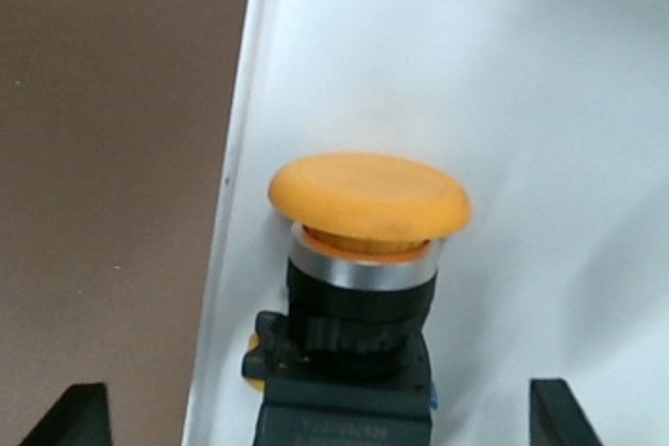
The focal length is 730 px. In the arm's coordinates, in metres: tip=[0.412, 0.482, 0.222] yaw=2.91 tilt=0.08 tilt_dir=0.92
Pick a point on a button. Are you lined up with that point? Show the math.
Button: at (346, 335)
Spot straight below the gripper: (319, 395)
Offset right in the image: about 0.007 m
Offset up in the image: about 0.025 m
Image right, in the arm's axes = (cos(yaw), sin(yaw)) = (cos(2.91), sin(2.91)) = (-0.973, 0.230)
Image up, in the arm's axes = (-sin(yaw), cos(yaw)) = (-0.230, -0.973)
Move = offset right * image right + offset up * image up = 0.007 * (-0.973, 0.230) + 0.025 * (-0.230, -0.973) = (-0.013, -0.023) m
Target = tip + move = (0.412, 0.482) + (-0.013, -0.023) = (0.399, 0.459) m
Length of the move = sqrt((-0.013)^2 + (-0.023)^2) = 0.026 m
Lined up (within 0.02 m)? 0.026 >= 0.02, so no
